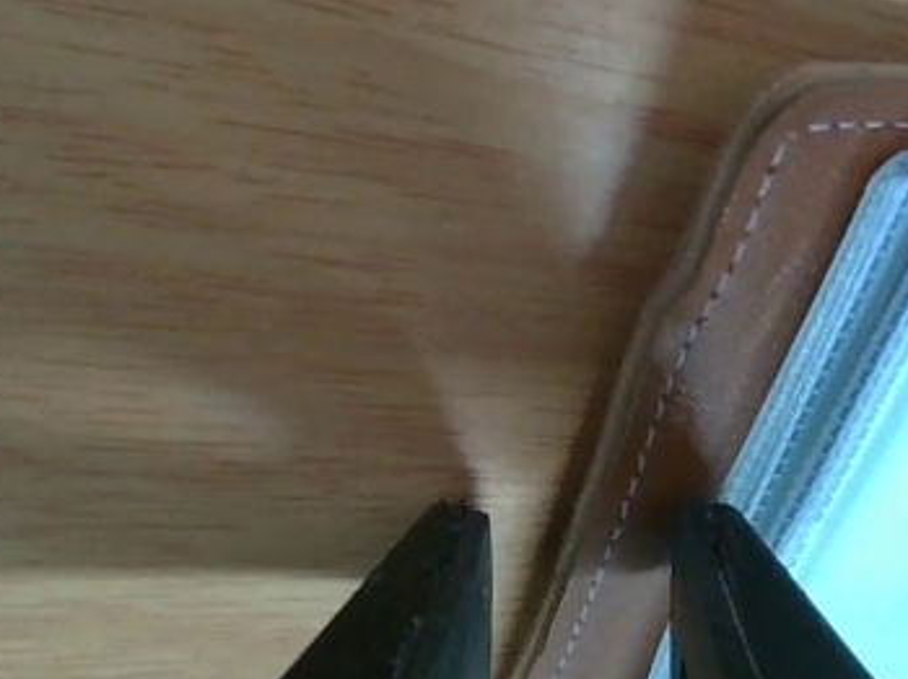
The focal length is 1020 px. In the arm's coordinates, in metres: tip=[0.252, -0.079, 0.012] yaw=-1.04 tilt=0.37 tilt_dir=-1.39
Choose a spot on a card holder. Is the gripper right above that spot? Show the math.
Card holder: at (719, 325)
Spot straight below the gripper: (581, 557)
Error right in the image ≈ 0.012 m
Error up in the image ≈ 0.026 m
Image right, in the arm's axes = (cos(yaw), sin(yaw)) = (cos(-1.04), sin(-1.04)) = (0.506, -0.862)
Image up, in the arm's axes = (-sin(yaw), cos(yaw)) = (0.862, 0.506)
Move = error right × image right + error up × image up = 0.012 × (0.506, -0.862) + 0.026 × (0.862, 0.506) = (0.028, 0.003) m
Goal = tip + move = (0.252, -0.079) + (0.028, 0.003) = (0.280, -0.076) m
Length of the move = √(0.028² + 0.003²) = 0.028 m
Lined up (within 0.02 m)? 0.028 ≥ 0.02, so no
